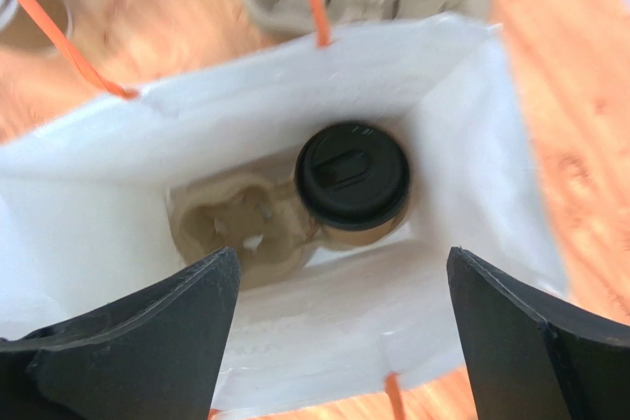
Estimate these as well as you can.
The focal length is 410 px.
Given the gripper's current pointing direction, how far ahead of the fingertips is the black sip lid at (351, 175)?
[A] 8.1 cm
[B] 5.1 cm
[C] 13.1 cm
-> C
